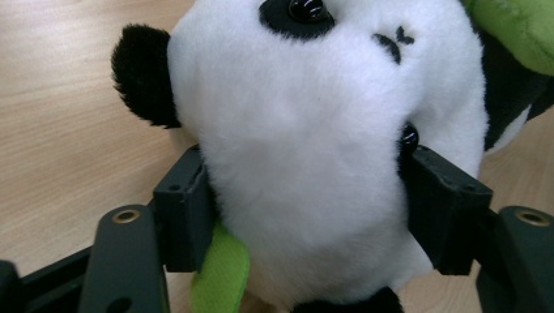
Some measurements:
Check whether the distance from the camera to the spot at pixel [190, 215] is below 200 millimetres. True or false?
true
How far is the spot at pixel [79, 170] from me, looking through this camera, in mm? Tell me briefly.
From the viewpoint of this photo, the spot at pixel [79, 170] is 133 millimetres away.
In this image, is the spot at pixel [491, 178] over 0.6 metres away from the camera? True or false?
false
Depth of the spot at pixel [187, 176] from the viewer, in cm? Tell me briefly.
The spot at pixel [187, 176] is at a depth of 7.4 centimetres.
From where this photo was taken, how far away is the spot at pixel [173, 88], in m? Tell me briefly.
The camera is separated from the spot at pixel [173, 88] by 0.100 metres.
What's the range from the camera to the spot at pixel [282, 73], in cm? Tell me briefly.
The depth of the spot at pixel [282, 73] is 8.2 centimetres.
